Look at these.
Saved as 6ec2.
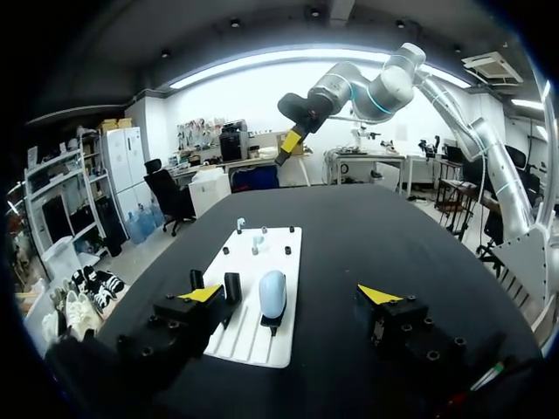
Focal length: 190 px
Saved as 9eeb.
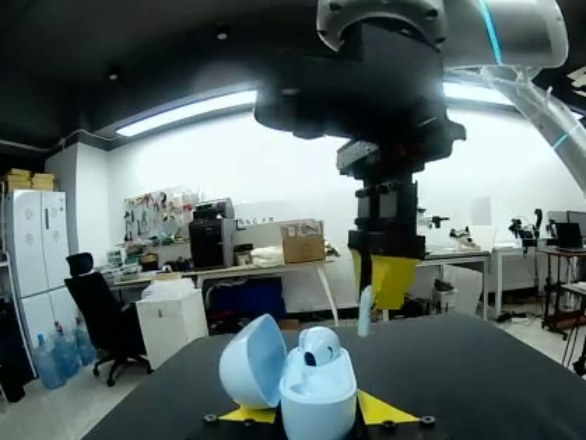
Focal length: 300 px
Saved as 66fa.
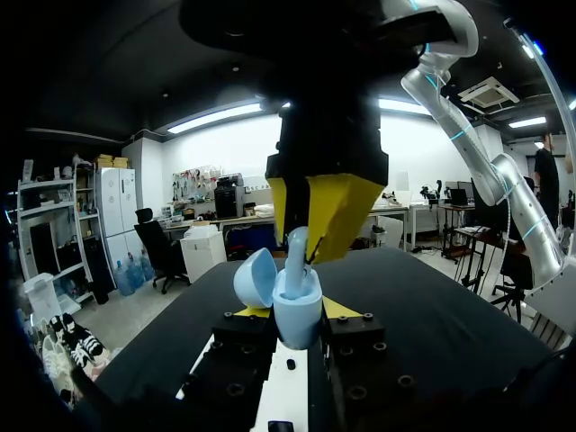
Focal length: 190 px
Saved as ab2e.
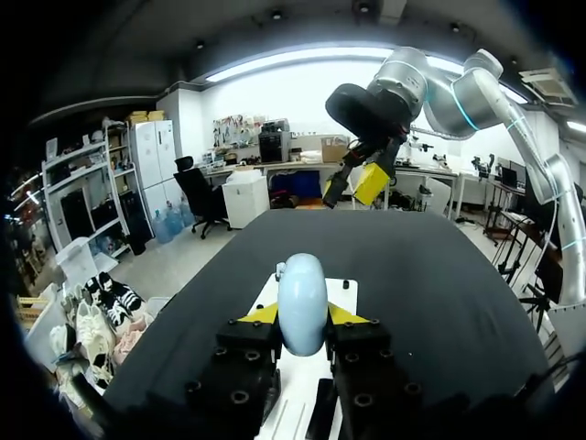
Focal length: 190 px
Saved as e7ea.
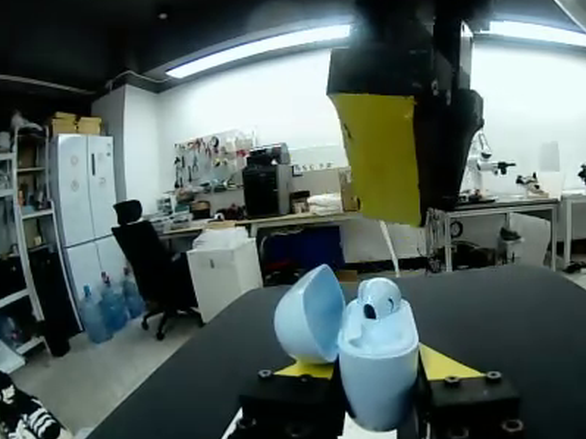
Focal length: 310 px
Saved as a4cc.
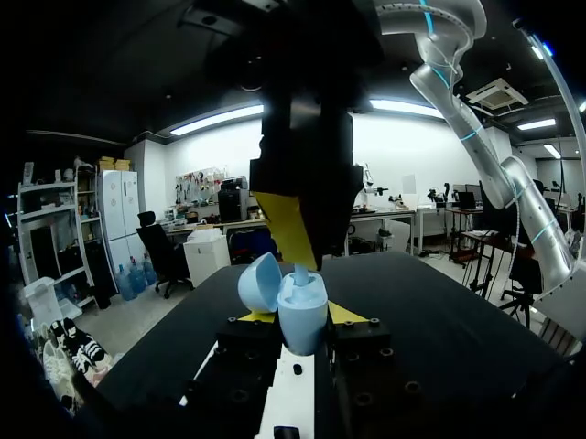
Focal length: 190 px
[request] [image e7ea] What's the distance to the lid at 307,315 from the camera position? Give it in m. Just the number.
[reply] 0.09
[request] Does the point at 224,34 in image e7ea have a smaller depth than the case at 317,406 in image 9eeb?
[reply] no
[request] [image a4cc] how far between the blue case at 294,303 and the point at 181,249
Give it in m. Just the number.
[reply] 2.55
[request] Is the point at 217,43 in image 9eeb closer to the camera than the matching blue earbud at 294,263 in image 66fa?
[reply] no
